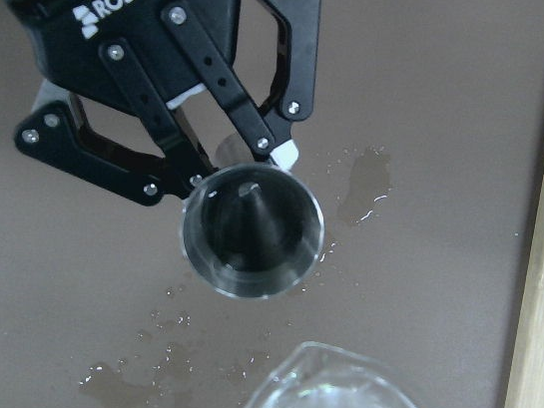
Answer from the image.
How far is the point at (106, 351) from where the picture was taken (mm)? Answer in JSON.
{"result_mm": 362}
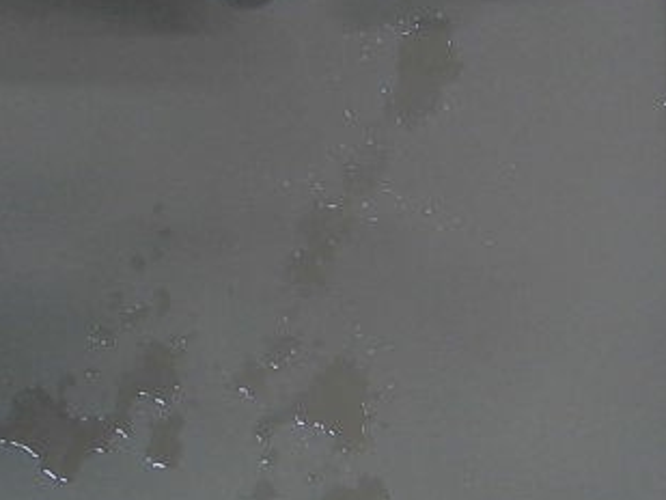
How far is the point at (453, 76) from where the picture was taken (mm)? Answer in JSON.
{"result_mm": 501}
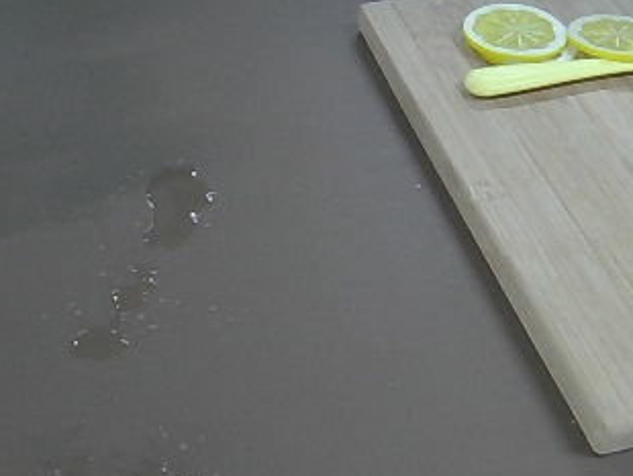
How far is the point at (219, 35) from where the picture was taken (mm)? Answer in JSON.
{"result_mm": 588}
